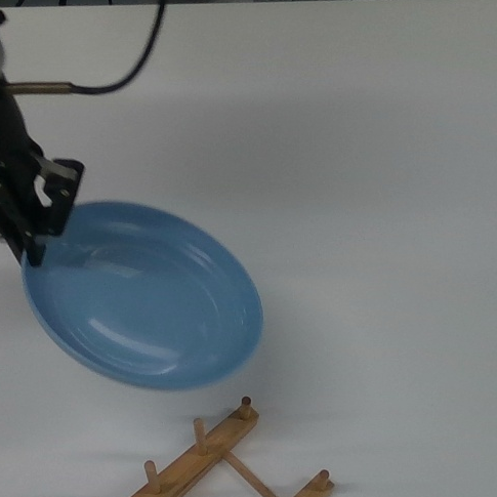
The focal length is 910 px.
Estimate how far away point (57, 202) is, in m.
0.642
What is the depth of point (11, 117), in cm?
58.9
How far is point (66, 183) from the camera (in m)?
0.627
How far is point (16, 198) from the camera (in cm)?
64.4
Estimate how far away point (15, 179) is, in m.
0.627
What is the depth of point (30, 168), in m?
0.617
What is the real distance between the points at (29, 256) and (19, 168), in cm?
10.0
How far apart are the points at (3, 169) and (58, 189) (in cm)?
3.9
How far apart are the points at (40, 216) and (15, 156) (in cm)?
5.9
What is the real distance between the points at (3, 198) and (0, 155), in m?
0.051
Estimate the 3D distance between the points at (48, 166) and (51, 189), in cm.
1.6
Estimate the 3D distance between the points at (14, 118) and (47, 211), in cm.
8.0
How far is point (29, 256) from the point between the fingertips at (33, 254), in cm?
1.7
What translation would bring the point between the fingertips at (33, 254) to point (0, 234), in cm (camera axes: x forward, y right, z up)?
-3.8, -1.5, 1.2
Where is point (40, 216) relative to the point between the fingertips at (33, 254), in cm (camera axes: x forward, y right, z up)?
-6.1, 2.1, 2.2
